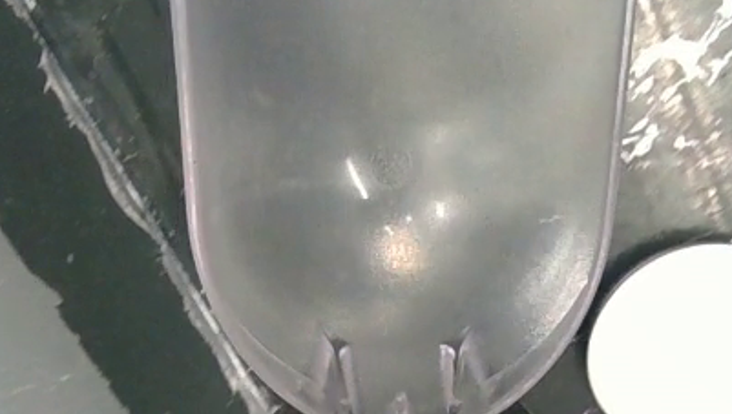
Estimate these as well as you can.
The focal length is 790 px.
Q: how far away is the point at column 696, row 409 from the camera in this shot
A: The point at column 696, row 409 has a depth from the camera of 0.303 meters.
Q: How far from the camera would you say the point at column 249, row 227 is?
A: From where the picture was taken, the point at column 249, row 227 is about 0.106 meters away.
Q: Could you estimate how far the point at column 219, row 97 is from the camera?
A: From the viewpoint of this photo, the point at column 219, row 97 is 0.104 meters away.
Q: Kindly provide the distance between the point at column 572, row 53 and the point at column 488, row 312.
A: In the real scene, the point at column 572, row 53 and the point at column 488, row 312 are separated by 0.036 meters, point to point.
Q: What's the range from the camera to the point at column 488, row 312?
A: Relative to the camera, the point at column 488, row 312 sits at a depth of 0.107 meters.
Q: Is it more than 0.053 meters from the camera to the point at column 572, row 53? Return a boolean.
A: True
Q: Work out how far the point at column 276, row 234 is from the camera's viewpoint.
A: In camera coordinates, the point at column 276, row 234 has a depth of 0.105 meters.
